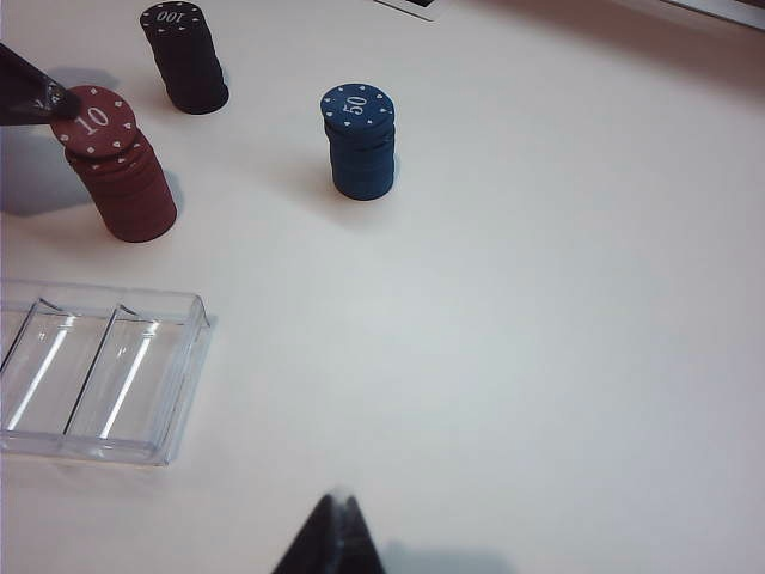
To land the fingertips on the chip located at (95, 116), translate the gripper 14.4 centimeters to the left, 1.0 centimeters up and 21.5 centimeters forward.
